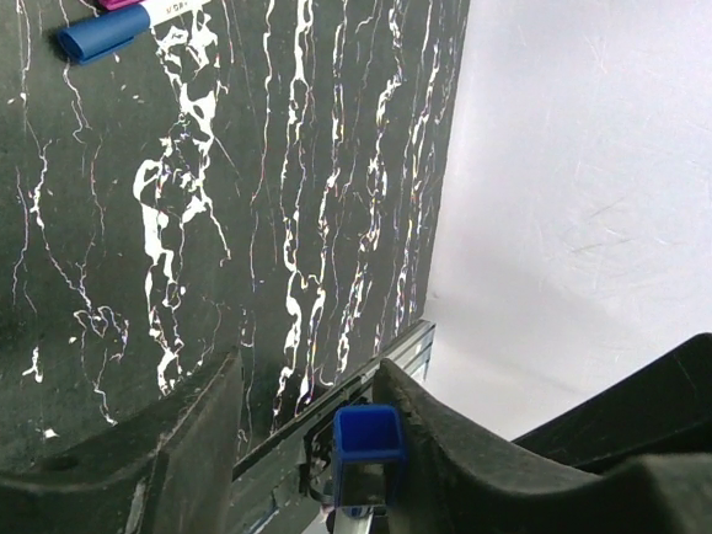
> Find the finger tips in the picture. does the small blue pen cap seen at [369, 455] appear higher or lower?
lower
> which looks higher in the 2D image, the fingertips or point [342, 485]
the fingertips
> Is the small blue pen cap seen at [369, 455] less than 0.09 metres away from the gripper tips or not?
yes
